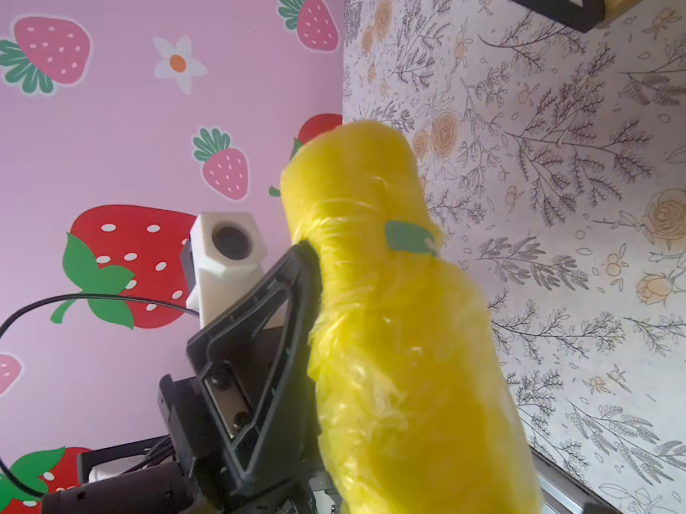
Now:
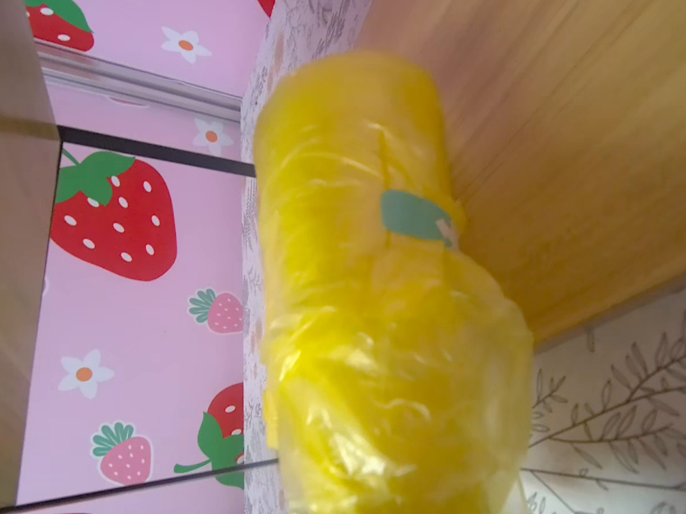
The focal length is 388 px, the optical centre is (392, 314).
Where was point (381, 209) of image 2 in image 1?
moved
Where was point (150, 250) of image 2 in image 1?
out of view
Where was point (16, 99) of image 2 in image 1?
out of view
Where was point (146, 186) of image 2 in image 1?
out of view
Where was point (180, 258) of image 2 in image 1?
out of view
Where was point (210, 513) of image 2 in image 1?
hidden
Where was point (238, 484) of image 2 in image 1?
hidden
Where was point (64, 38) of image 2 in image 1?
out of view
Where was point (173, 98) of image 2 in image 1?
out of view
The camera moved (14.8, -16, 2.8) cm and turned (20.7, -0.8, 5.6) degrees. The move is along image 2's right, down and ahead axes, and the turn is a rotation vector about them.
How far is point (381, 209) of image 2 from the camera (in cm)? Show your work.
In image 1: it moved, so can't triangulate
Depth by eye: about 8.9 cm
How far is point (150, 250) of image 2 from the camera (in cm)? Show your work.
In image 1: out of view, so can't triangulate
Depth by eye: about 60.4 cm
